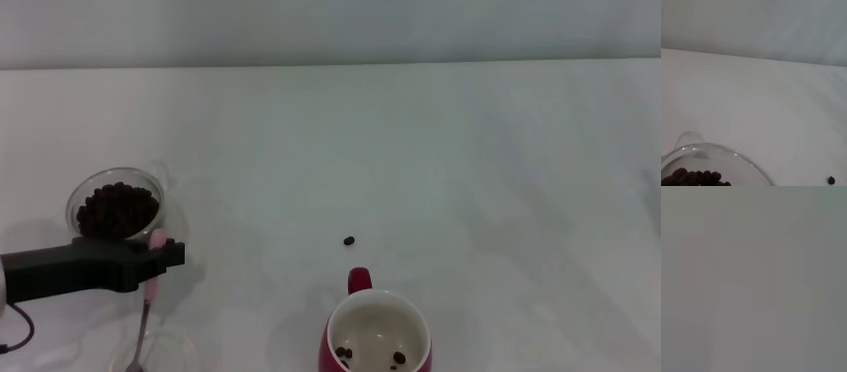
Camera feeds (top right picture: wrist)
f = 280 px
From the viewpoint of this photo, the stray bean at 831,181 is 13.7 inches away.
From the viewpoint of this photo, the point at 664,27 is 15.5 inches away.
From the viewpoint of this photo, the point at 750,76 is 18.3 inches away.
